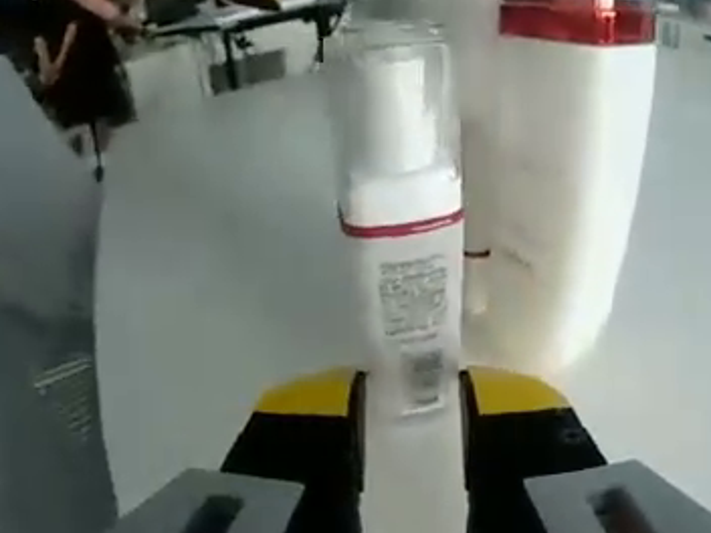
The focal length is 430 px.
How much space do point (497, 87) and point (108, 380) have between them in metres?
0.200

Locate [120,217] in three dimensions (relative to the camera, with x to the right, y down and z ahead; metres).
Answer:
(-0.192, -0.031, 0.310)

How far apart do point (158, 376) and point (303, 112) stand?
38.1 cm

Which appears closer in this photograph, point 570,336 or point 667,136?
point 570,336

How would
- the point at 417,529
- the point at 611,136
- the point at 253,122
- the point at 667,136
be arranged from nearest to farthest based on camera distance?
the point at 611,136 → the point at 417,529 → the point at 667,136 → the point at 253,122

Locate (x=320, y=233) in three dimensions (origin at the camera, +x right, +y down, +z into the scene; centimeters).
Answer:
(-2.1, -1.9, 25.4)

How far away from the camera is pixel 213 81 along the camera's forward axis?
1.768 m

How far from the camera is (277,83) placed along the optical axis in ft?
2.132

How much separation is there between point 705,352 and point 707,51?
94.07 inches

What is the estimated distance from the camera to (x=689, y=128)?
1.049 feet

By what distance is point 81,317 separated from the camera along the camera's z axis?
0.745 ft

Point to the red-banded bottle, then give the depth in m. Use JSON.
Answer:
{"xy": [572, 124], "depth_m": 0.088}

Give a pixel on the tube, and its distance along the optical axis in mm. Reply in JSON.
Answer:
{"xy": [413, 275], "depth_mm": 93}

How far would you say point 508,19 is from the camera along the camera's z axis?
0.306 feet

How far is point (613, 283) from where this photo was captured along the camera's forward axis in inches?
4.89

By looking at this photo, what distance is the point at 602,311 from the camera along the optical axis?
130 mm

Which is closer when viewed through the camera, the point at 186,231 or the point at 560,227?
the point at 560,227

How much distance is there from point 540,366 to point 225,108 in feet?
1.799

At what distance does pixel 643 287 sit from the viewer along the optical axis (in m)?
0.172
